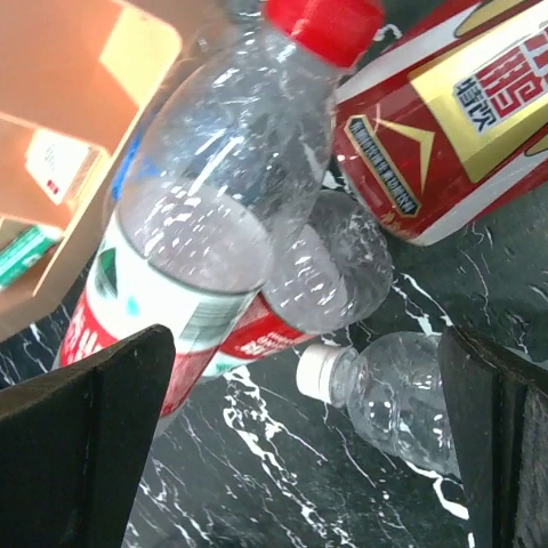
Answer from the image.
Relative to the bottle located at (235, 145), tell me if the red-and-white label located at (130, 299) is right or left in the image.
left

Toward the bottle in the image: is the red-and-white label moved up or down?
up

